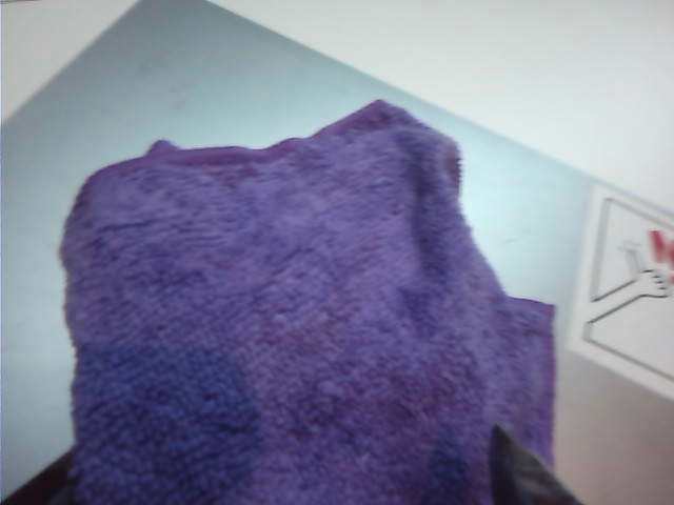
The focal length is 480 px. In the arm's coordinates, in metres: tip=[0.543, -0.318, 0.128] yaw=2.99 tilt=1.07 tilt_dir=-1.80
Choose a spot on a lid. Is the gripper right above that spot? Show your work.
Lid: pixel (170, 84)
Where the gripper would land: (296, 451)
Gap right in the image ≈ -0.061 m
Gap up in the image ≈ 0.149 m
Image right, in the arm's axes = (cos(yaw), sin(yaw)) = (cos(2.99), sin(2.99)) = (-0.989, 0.151)
Image up, in the arm's axes = (-sin(yaw), cos(yaw)) = (-0.151, -0.989)
Move = gap right × image right + gap up × image up = -0.061 × (-0.989, 0.151) + 0.149 × (-0.151, -0.989) = (0.038, -0.157) m
New position = tip + move = (0.543, -0.318) + (0.038, -0.157) = (0.581, -0.475) m
Length of the move = √(0.038² + (-0.157)²) = 0.162 m
Lined up (within 0.02 m)? 0.162 ≥ 0.02, so no
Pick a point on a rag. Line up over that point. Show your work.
Rag: pixel (294, 338)
Where the gripper would land: (296, 451)
Gap right in the image ≈ -0.002 m
Gap up in the image ≈ 0.025 m
Image right, in the arm's axes = (cos(yaw), sin(yaw)) = (cos(2.99), sin(2.99)) = (-0.989, 0.151)
Image up, in the arm's axes = (-sin(yaw), cos(yaw)) = (-0.151, -0.989)
Move = gap right × image right + gap up × image up = -0.002 × (-0.989, 0.151) + 0.025 × (-0.151, -0.989) = (-0.002, -0.025) m
New position = tip + move = (0.543, -0.318) + (-0.002, -0.025) = (0.541, -0.343) m
Length of the move = √((-0.002)² + (-0.025)²) = 0.025 m
Lined up already (within 0.02 m)? 0.025 ≥ 0.02, so no
